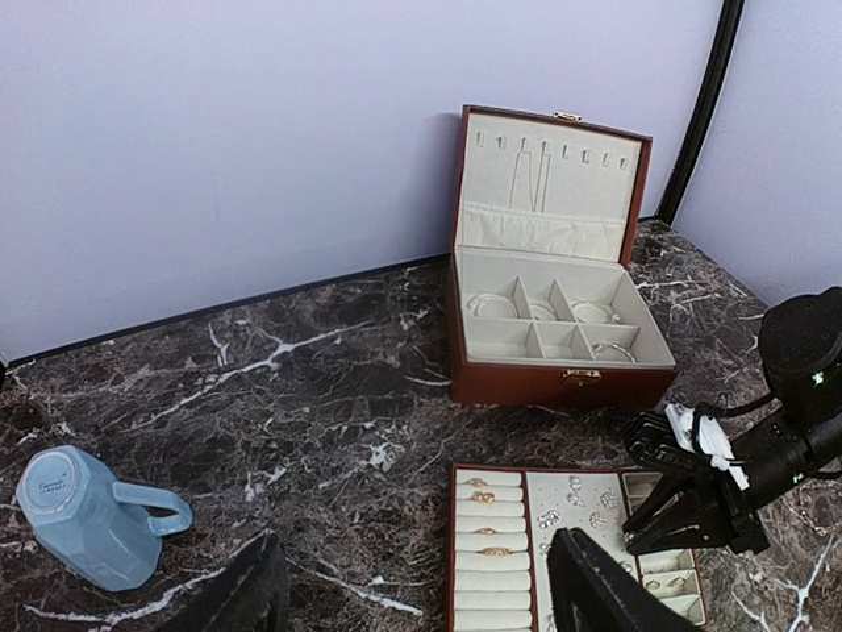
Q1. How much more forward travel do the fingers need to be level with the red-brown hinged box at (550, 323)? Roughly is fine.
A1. Approximately 0.37 meters

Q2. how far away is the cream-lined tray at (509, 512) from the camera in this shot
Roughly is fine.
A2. Approximately 0.33 meters

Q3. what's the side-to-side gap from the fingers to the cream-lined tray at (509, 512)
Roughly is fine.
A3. 0.07 meters right

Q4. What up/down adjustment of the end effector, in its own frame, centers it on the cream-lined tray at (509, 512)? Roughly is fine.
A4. 0.18 meters down

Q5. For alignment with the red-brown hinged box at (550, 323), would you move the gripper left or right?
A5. Right

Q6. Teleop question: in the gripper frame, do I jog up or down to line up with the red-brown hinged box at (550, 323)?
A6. Down

